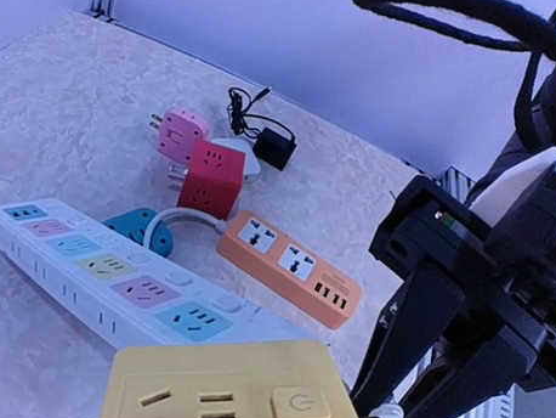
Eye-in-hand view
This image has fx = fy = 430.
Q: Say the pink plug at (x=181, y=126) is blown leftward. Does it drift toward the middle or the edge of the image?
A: The edge
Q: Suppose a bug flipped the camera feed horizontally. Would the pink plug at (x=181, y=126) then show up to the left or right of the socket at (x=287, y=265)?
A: Right
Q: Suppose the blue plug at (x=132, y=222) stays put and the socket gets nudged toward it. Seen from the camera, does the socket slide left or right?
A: Left
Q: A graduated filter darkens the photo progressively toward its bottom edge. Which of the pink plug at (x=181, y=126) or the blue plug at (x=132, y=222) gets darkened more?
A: The blue plug
